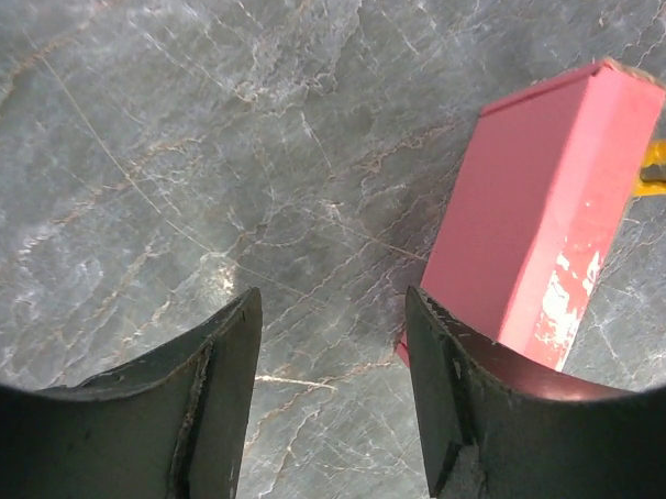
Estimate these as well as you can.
In camera coordinates, pixel (198,312) has a depth of 20.7 cm.
Of pixel (596,172) and pixel (190,118), the lower depth value goes to pixel (596,172).
Pixel (404,462) lies at a distance from pixel (639,165) of about 17.8 cm.
The depth of pixel (404,462) is 22.8 cm.
Depth comparison of pixel (639,165) and pixel (423,70): the farther is pixel (423,70).
From where the picture was taken, pixel (417,75) is about 20.4 cm away.
